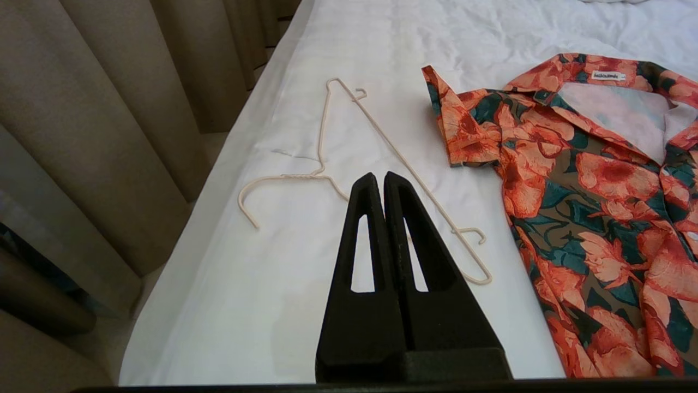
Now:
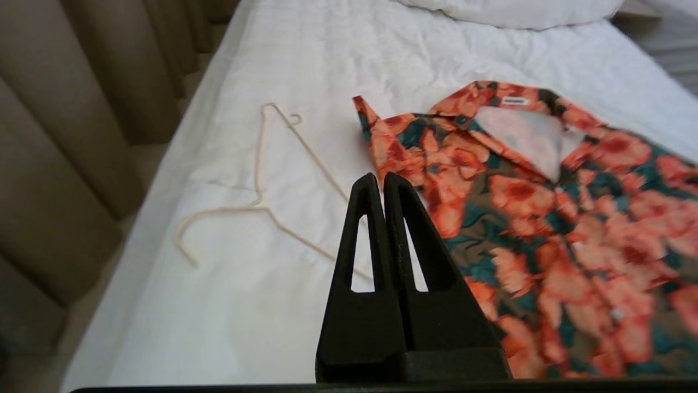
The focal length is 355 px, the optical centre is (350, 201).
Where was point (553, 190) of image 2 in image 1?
[656, 172]
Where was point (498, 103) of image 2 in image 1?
[586, 79]
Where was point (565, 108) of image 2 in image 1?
[673, 82]
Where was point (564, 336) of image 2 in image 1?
[676, 336]
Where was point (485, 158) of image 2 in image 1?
[570, 136]
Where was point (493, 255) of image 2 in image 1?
[580, 239]
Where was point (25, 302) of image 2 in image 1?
[110, 267]
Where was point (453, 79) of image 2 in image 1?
[531, 56]
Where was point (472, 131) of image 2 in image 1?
[555, 107]
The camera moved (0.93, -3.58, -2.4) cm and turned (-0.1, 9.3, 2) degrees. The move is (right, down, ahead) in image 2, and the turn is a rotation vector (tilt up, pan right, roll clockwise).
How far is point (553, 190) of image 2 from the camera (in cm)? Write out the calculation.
Match in image 1: (656, 172)
Lens distortion: small
Without the rotation = (656, 172) rotated by (0.1, -9.3, -2) degrees = (566, 166)
Parallax in y = 166 − 190 = -24 px
Pixels from centre = 166 − 201 = -35 px
Depth = (focal length × move down − pixels from centre × move ahead) / parallax = (355 × (-3.58) − (-35) × (-2.4)) / (-24) = (-1270.9 − 84) / (-24) = -1354.9 / (-24) = 56.5 cm
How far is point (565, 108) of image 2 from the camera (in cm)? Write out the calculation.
Match in image 1: (673, 82)
Lens distortion: small
Without the rotation = (673, 82) rotated by (0.1, -9.3, -2) degrees = (577, 86)
Parallax in y = 86 − 108 = -22 px
Pixels from centre = 86 − 201 = -115 px
Depth = (focal length × move down − pixels from centre × move ahead) / parallax = (355 × (-3.58) − (-115) × (-2.4)) / (-22) = (-1270.9 − 276) / (-22) = -1546.9 / (-22) = 70.3 cm
